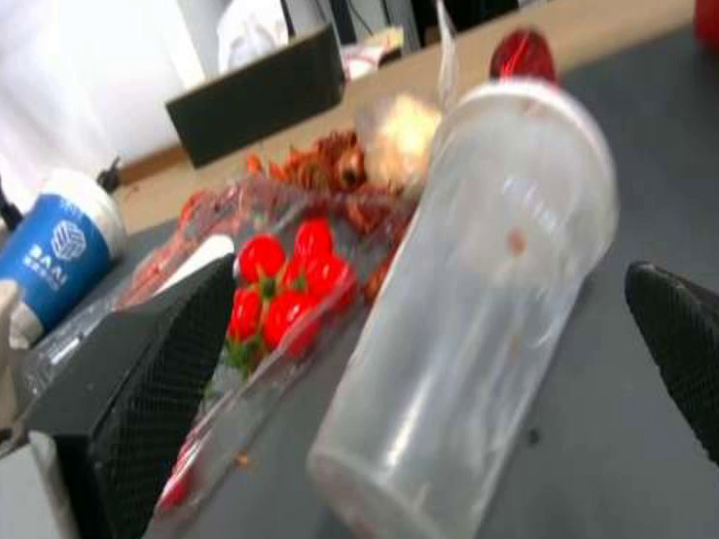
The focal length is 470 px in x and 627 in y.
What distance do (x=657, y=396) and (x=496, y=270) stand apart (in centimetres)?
7.9

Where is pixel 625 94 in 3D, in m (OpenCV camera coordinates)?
(0.210, -0.104, 0.356)

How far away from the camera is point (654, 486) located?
16.1 cm

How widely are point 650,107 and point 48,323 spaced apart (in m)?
0.537

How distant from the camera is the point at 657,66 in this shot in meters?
0.367

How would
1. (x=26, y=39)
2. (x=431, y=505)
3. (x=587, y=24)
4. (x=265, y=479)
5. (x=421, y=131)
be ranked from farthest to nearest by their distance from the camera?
(x=26, y=39) → (x=587, y=24) → (x=421, y=131) → (x=265, y=479) → (x=431, y=505)

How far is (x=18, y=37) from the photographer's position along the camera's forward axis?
764 mm

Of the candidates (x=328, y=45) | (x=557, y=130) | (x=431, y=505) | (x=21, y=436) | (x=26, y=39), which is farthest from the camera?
(x=26, y=39)

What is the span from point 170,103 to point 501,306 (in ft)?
1.964

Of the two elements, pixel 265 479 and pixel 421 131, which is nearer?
pixel 265 479

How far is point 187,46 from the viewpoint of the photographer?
28.58 inches

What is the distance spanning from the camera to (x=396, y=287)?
181mm

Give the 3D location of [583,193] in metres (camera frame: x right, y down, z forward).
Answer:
(0.093, -0.024, 0.189)

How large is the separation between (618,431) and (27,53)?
918 millimetres

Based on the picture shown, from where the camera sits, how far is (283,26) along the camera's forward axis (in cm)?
64.9

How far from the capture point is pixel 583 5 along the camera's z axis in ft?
1.816

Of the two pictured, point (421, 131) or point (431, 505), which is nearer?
point (431, 505)

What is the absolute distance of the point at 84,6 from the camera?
0.678 m

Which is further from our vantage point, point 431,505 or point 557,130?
point 557,130

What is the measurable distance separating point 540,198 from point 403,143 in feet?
0.601

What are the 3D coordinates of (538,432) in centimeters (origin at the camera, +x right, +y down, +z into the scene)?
(7.5, 5.1, 19.4)

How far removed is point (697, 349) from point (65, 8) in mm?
863

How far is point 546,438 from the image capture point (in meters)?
0.191
